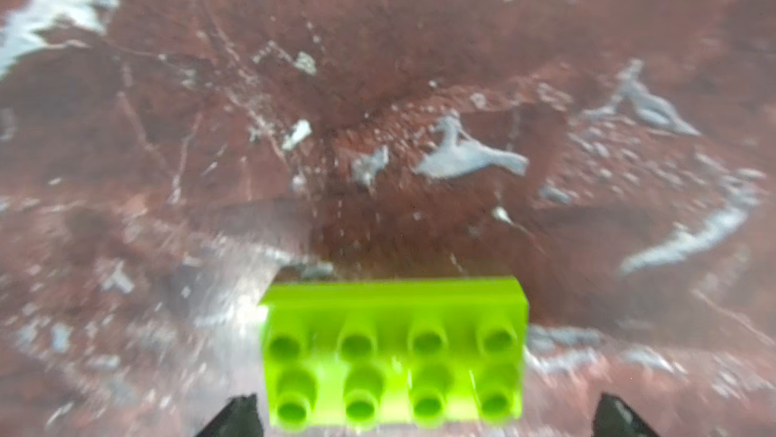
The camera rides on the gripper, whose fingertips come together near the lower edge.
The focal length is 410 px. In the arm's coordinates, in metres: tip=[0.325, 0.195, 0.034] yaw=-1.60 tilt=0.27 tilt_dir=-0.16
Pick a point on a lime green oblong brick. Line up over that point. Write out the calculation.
Lime green oblong brick: at (393, 352)
Spot straight below the gripper: (426, 412)
Offset right in the image ≈ -0.008 m
Offset up in the image ≈ 0.013 m
Image right, in the arm's axes = (cos(yaw), sin(yaw)) = (cos(-1.60), sin(-1.60)) = (-0.029, -1.000)
Image up, in the arm's axes = (-sin(yaw), cos(yaw)) = (1.000, -0.029)
Move = offset right * image right + offset up * image up = -0.008 * (-0.029, -1.000) + 0.013 * (1.000, -0.029) = (0.013, 0.008) m
Target = tip + move = (0.325, 0.195) + (0.013, 0.008) = (0.338, 0.203) m
Distance to move = sqrt(0.013^2 + 0.008^2) = 0.015 m
Lined up before the move (within 0.02 m)? 0.015 < 0.02, so yes
